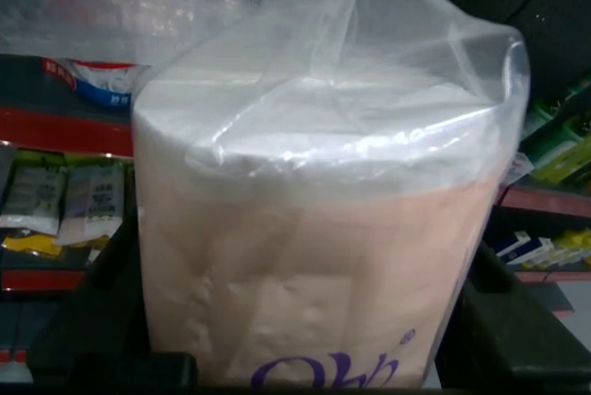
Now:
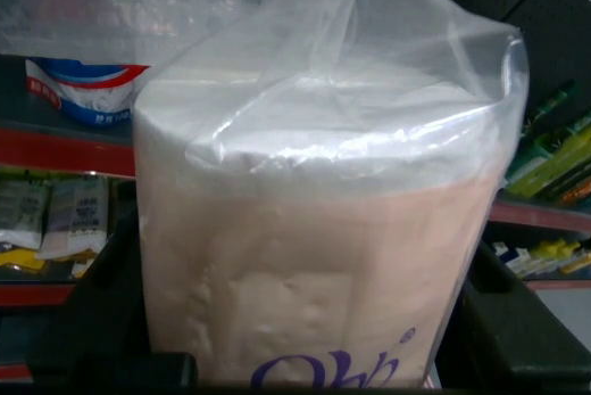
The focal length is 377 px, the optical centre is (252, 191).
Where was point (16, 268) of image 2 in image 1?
[35, 253]
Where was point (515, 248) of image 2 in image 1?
[538, 238]
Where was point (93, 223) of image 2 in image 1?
[109, 209]
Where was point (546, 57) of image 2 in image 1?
[577, 36]
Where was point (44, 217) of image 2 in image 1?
[61, 204]
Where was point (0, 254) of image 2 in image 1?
[19, 239]
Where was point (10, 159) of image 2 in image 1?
[28, 142]
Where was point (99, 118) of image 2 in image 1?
[114, 99]
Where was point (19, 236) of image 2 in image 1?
[37, 222]
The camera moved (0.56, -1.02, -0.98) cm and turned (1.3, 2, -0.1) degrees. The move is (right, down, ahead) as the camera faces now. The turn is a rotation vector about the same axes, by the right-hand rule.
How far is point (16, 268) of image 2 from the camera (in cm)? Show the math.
Same point in image 1: (35, 253)
Lens distortion: small
Without the rotation = (35, 253) rotated by (-1.3, -2, 0.1) degrees = (16, 263)
Parallax in y = 263 - 268 = -5 px, too small to triangulate
Depth by eye ≈ 69.6 cm
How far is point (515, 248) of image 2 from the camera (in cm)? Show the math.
Same point in image 1: (538, 238)
Lens distortion: small
Without the rotation = (538, 238) rotated by (-1.3, -2, 0.1) degrees = (519, 246)
Parallax in x = 519 - 515 = 4 px, too small to triangulate
Depth by eye ≈ 121.8 cm
